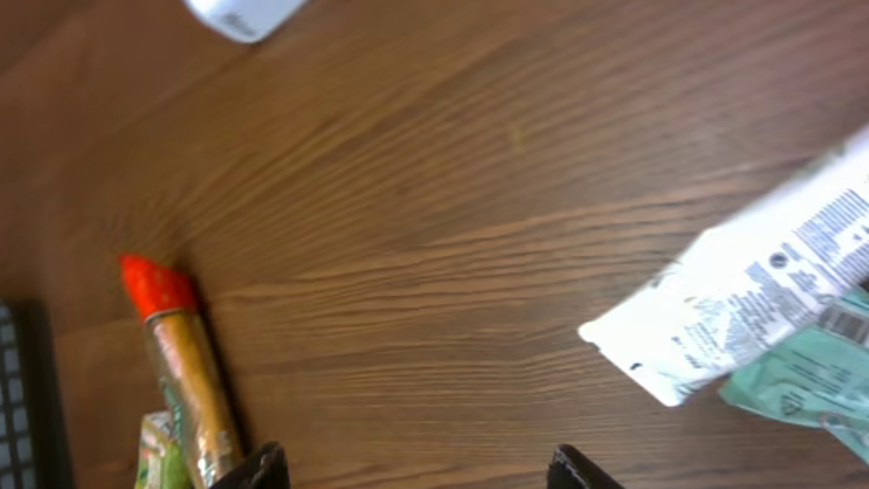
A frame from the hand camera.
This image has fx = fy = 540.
Q: Which direction, right or left, do you sweep the green packet at column 851, row 379 to get it closer to the gripper, as the camera sees it?
a: left
b: right
A: a
Q: Suppose the picture is rotated 360 degrees. Which side of the gripper would the barcode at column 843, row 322 then be on, right or left?
a: left
b: right
A: b
